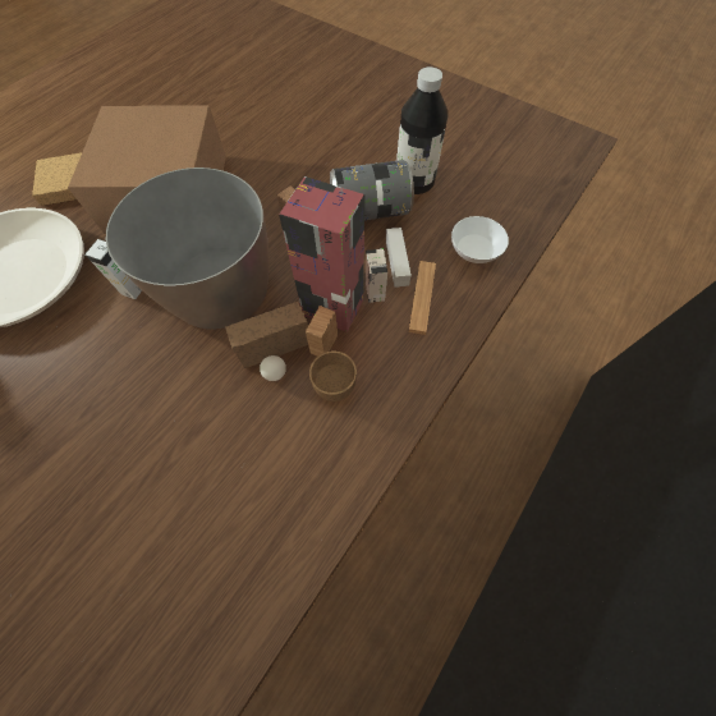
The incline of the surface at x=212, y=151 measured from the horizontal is 90°.
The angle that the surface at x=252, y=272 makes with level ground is 83°.
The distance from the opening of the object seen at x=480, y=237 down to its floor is 2 centimetres.
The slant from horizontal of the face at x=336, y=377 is 0°.
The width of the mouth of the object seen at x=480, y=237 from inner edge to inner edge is 8 centimetres.
